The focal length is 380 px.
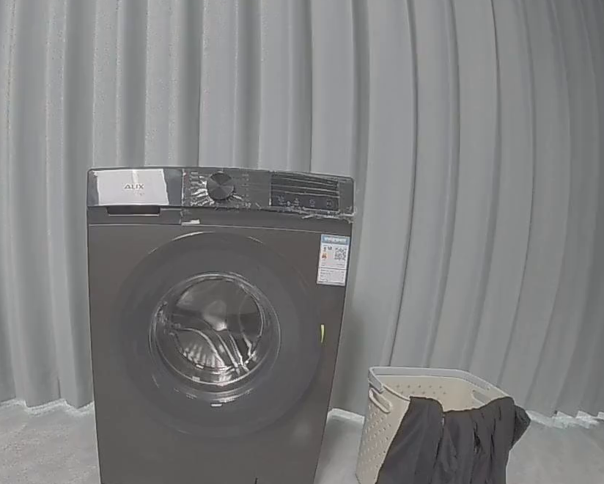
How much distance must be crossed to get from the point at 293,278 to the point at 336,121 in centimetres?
81.5

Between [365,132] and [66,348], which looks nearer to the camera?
[66,348]

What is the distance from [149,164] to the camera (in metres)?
1.337

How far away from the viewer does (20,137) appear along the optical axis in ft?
3.898

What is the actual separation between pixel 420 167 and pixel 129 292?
4.088 feet

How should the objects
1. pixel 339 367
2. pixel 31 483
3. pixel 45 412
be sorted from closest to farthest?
pixel 31 483, pixel 45 412, pixel 339 367

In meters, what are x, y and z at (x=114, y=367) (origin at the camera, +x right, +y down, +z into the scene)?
(-0.434, 0.281, 0.789)

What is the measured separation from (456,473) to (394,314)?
2.244 ft

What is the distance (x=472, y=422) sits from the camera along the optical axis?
3.059 ft

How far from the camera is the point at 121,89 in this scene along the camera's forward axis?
1.260m

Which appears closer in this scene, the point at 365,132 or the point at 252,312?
the point at 252,312

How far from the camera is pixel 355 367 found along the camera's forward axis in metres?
1.547

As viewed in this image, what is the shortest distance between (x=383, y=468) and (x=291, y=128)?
1113 millimetres

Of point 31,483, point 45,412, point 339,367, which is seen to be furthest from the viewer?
point 339,367

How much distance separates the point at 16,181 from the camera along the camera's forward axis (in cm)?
117.4

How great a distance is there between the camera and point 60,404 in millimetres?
1244

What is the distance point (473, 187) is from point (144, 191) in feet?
4.393

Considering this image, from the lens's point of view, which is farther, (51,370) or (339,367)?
(339,367)

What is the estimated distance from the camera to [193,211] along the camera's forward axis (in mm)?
828

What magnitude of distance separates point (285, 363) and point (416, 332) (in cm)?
88.7

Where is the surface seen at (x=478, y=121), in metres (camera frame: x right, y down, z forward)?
(0.737, -0.520, 1.646)

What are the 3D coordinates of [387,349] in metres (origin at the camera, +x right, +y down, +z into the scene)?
(0.348, 0.404, 1.511)

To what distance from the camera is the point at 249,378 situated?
2.829ft
